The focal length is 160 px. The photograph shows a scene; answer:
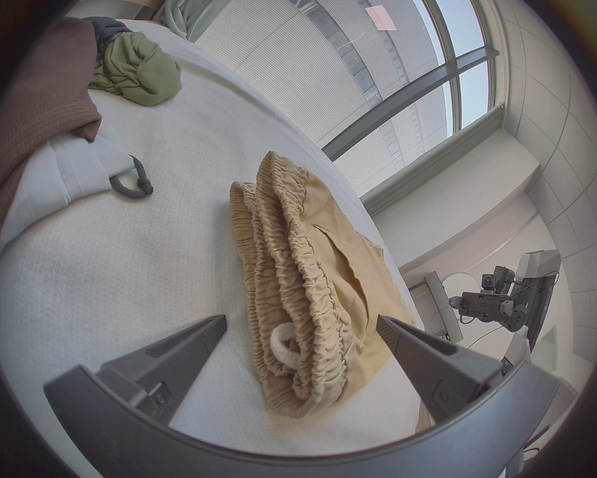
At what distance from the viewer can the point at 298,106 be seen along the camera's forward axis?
0.99 meters

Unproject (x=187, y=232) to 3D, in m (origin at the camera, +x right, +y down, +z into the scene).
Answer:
(-0.062, -0.004, 0.080)

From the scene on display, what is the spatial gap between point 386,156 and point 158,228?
6.284ft

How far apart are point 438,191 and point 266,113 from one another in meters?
2.19

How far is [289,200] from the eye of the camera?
9.1 centimetres

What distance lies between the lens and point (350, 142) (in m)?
1.22

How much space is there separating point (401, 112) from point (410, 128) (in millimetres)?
254

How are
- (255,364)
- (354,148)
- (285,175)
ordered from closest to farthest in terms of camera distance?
(255,364)
(285,175)
(354,148)

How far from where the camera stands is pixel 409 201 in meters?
1.77

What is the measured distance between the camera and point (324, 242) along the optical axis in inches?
5.89

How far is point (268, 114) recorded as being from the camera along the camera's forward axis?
39.7 cm

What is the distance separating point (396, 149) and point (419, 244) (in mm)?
1111

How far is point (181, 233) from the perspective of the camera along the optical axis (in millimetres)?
77

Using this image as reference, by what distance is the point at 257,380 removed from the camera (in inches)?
2.54

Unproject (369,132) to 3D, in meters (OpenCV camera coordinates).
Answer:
(0.617, -0.909, 1.153)

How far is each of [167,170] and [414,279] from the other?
2.78 meters

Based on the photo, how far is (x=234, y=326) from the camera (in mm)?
74

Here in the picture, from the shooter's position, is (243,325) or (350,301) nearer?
(243,325)

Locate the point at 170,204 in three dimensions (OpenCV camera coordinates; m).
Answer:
(-0.075, -0.020, 0.078)

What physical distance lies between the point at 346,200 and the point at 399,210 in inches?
66.99

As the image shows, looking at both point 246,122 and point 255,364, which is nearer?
point 255,364

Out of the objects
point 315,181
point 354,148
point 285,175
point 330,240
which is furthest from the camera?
point 354,148

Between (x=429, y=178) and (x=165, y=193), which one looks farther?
(x=429, y=178)
